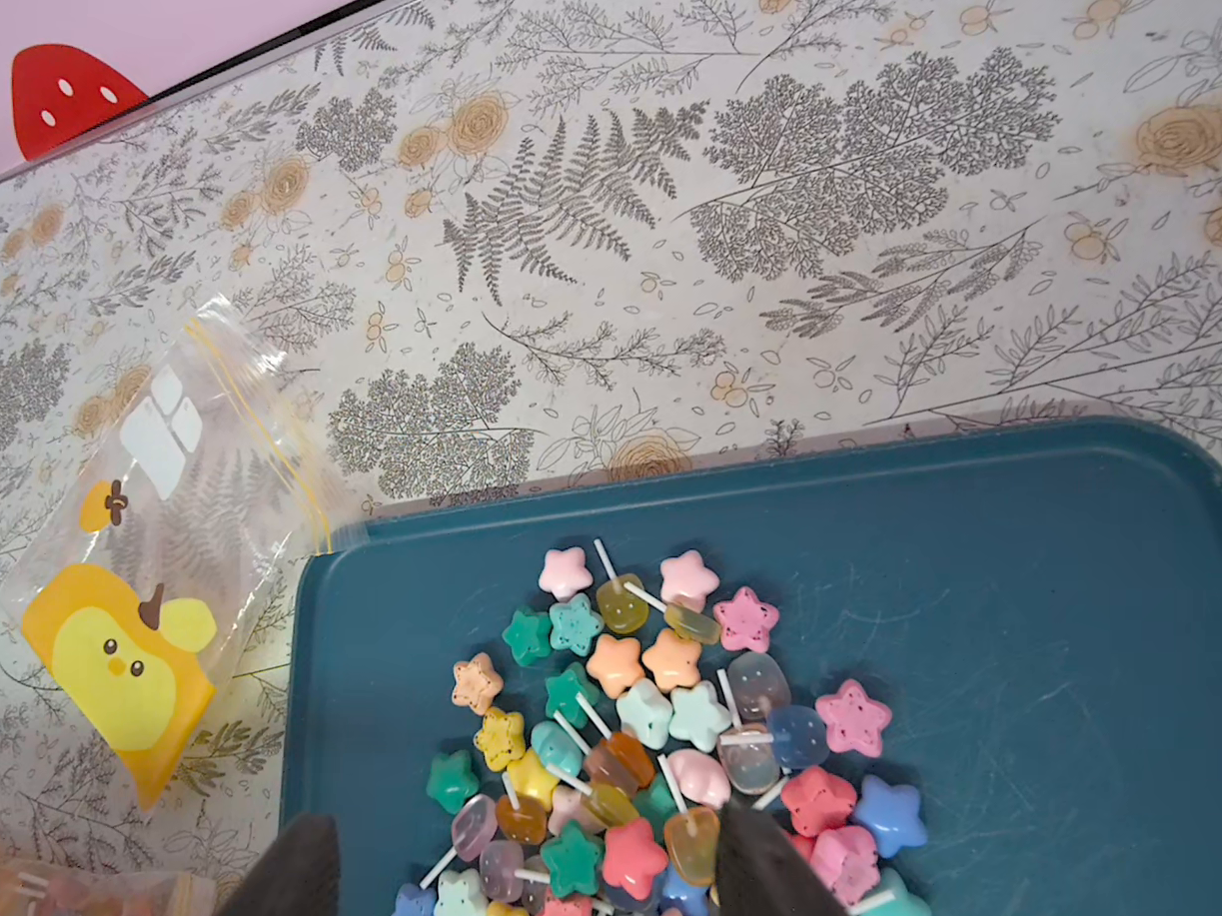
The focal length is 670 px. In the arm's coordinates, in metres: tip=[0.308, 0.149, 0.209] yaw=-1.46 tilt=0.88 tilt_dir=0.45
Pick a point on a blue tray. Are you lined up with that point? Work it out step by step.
Blue tray: at (1030, 574)
Where the gripper would land if it went straight down: (704, 785)
Gap right in the image ≈ 0.118 m
Gap up in the image ≈ 0.067 m
Image right, in the arm's axes = (cos(yaw), sin(yaw)) = (cos(-1.46), sin(-1.46)) = (0.111, -0.994)
Image up, in the arm's axes = (-sin(yaw), cos(yaw)) = (0.994, 0.111)
Move = gap right · image right + gap up · image up = 0.118 · (0.111, -0.994) + 0.067 · (0.994, 0.111) = (0.080, -0.110) m
Target = tip + move = (0.308, 0.149) + (0.080, -0.110) = (0.388, 0.039) m
Distance to move = √(0.080² + (-0.110)²) = 0.136 m
Lined up (within 0.02 m)? 0.136 ≥ 0.02, so no
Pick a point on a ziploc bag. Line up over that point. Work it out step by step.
Ziploc bag: at (211, 491)
Where the gripper would land if it went straight down: (704, 785)
Gap right in the image ≈ -0.290 m
Gap up in the image ≈ 0.146 m
Image right, in the arm's axes = (cos(yaw), sin(yaw)) = (cos(-1.46), sin(-1.46)) = (0.111, -0.994)
Image up, in the arm's axes = (-sin(yaw), cos(yaw)) = (0.994, 0.111)
Move = gap right · image right + gap up · image up = -0.290 · (0.111, -0.994) + 0.146 · (0.994, 0.111) = (0.113, 0.304) m
Target = tip + move = (0.308, 0.149) + (0.113, 0.304) = (0.421, 0.453) m
Distance to move = √(0.113² + 0.304²) = 0.324 m
Lined up already (within 0.02 m)? 0.324 ≥ 0.02, so no
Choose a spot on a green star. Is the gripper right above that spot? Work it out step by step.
Green star: at (571, 853)
Where the gripper would land if it went straight down: (704, 785)
Gap right in the image ≈ -0.050 m
Gap up in the image ≈ -0.024 m
Image right, in the arm's axes = (cos(yaw), sin(yaw)) = (cos(-1.46), sin(-1.46)) = (0.111, -0.994)
Image up, in the arm's axes = (-sin(yaw), cos(yaw)) = (0.994, 0.111)
Move = gap right · image right + gap up · image up = -0.050 · (0.111, -0.994) + (-0.024) · (0.994, 0.111) = (-0.029, 0.047) m
Target = tip + move = (0.308, 0.149) + (-0.029, 0.047) = (0.279, 0.196) m
Distance to move = √((-0.029)² + 0.047²) = 0.055 m
Lined up (within 0.02 m)? 0.055 ≥ 0.02, so no
